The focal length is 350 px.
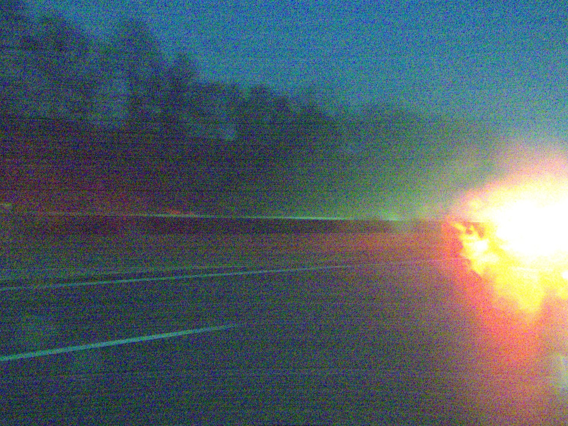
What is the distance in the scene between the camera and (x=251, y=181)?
40.2 m

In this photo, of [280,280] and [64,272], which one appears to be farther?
[64,272]

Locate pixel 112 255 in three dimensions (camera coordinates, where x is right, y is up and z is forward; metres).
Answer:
(-4.29, -1.03, 8.94)

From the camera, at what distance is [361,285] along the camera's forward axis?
7.30 metres

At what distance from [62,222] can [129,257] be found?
5.67ft

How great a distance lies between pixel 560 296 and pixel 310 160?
46068 mm

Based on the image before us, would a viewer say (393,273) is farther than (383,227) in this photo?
No

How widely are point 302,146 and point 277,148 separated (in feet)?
19.4

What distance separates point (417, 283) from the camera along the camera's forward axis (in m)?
7.70

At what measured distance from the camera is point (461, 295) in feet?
21.5

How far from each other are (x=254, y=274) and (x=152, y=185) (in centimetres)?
2994

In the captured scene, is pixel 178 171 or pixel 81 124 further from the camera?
pixel 81 124

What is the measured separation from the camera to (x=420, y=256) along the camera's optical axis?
483 inches

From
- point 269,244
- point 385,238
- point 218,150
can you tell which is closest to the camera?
point 269,244

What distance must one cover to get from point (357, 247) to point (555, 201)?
292 inches

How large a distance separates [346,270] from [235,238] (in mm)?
3414

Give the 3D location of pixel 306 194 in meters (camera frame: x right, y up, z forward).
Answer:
(2.86, 2.26, 43.36)

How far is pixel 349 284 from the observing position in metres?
7.38

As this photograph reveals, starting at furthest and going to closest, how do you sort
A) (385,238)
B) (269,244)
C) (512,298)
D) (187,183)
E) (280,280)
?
1. (187,183)
2. (385,238)
3. (269,244)
4. (280,280)
5. (512,298)

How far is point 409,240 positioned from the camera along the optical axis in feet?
45.1

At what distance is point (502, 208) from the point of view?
5998mm

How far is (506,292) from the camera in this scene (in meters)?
6.10

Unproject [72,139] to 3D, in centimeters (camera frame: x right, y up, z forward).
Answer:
(-2120, 709, 3590)
